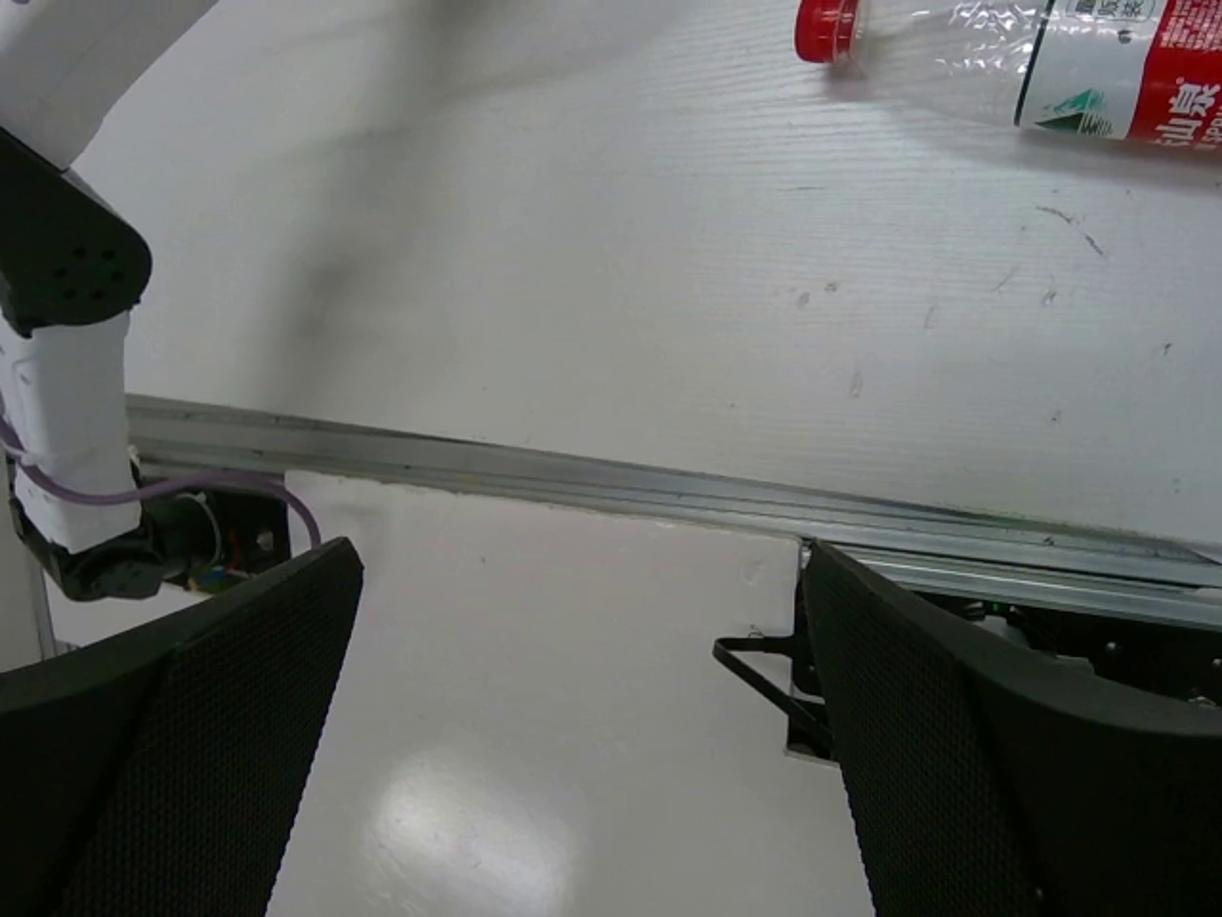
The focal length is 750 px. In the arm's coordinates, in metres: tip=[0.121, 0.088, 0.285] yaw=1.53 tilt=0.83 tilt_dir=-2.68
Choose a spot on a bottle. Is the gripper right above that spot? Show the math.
Bottle: at (1096, 67)
Where the gripper would land: (847, 417)
Gap right in the image ≈ 0.091 m
Gap up in the image ≈ 0.140 m
Image right, in the arm's axes = (cos(yaw), sin(yaw)) = (cos(1.53), sin(1.53)) = (0.041, 0.999)
Image up, in the arm's axes = (-sin(yaw), cos(yaw)) = (-0.999, 0.041)
Move = gap right * image right + gap up * image up = 0.091 * (0.041, 0.999) + 0.140 * (-0.999, 0.041) = (-0.136, 0.097) m
Goal = tip + move = (0.121, 0.088) + (-0.136, 0.097) = (-0.015, 0.185) m
Length of the move = sqrt((-0.136)^2 + 0.097^2) = 0.167 m
Lined up (within 0.02 m)? 0.167 >= 0.02, so no
